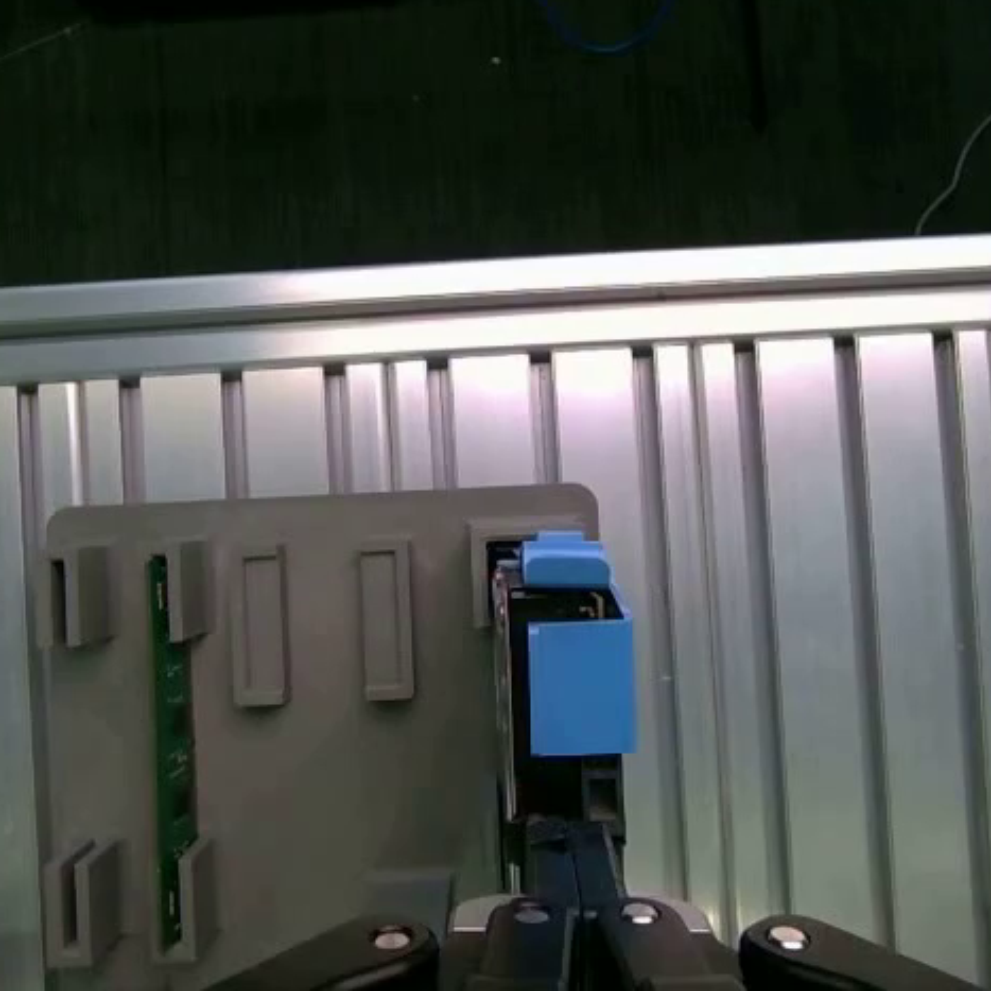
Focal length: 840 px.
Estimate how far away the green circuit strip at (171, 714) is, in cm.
29.4
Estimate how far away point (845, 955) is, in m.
0.10
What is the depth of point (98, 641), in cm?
31.0
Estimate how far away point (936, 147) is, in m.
1.14
